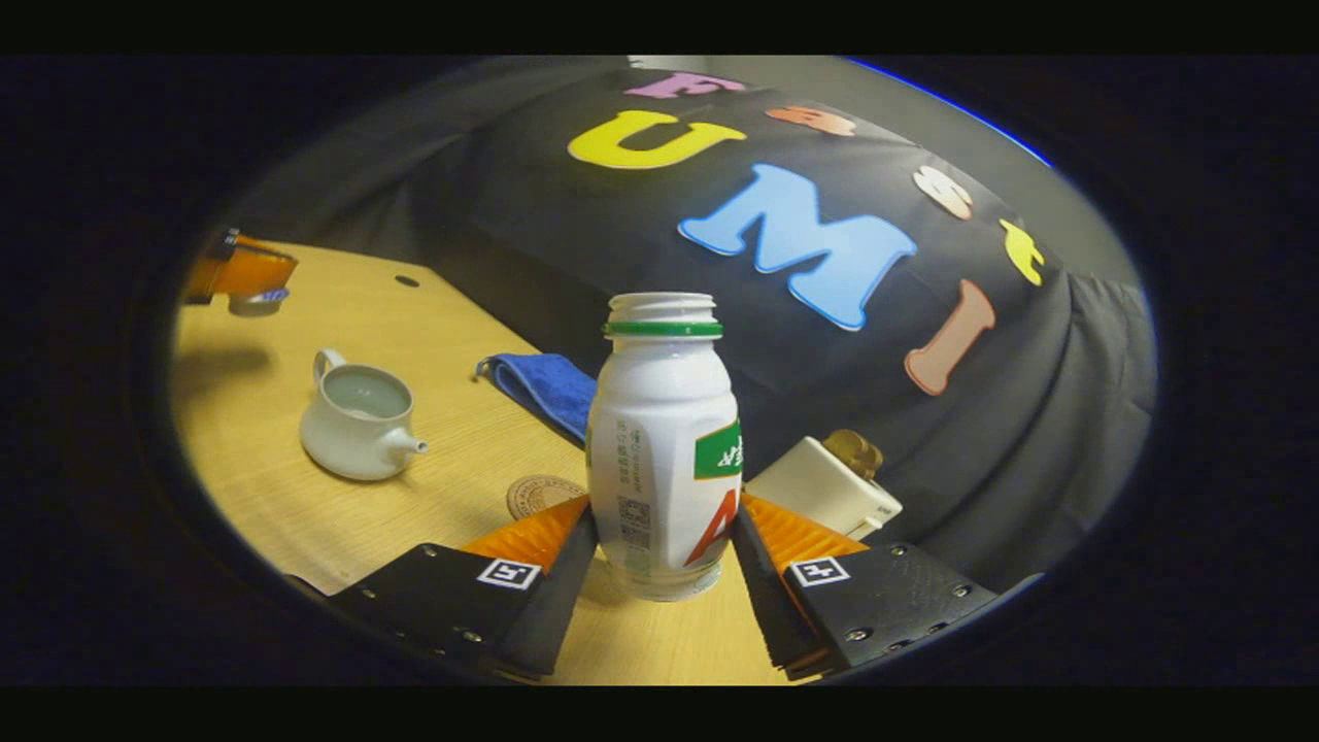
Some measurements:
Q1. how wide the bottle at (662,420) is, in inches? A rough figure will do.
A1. 2 inches

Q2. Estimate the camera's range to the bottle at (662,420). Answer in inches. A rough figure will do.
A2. 4 inches

